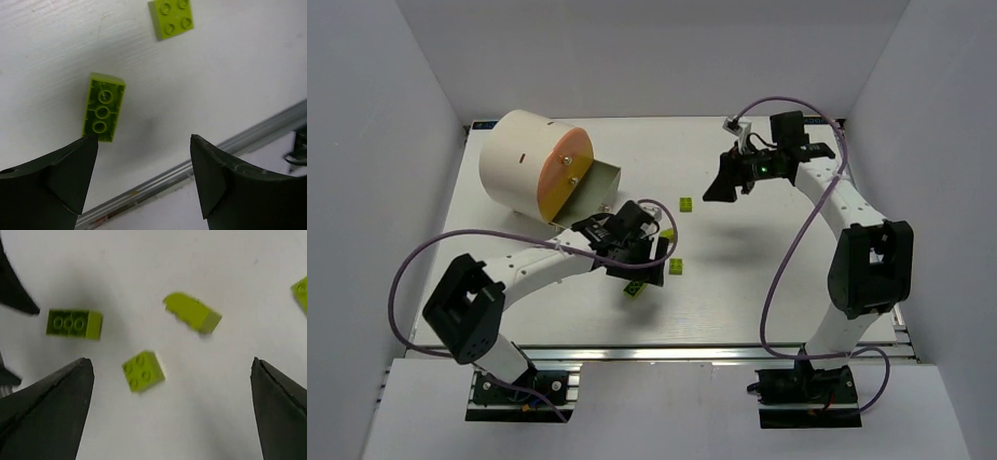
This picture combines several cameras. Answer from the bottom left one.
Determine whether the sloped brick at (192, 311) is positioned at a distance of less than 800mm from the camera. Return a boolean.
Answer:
True
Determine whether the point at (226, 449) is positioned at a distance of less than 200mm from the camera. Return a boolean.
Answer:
False
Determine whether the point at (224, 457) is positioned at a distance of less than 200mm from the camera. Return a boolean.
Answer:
False
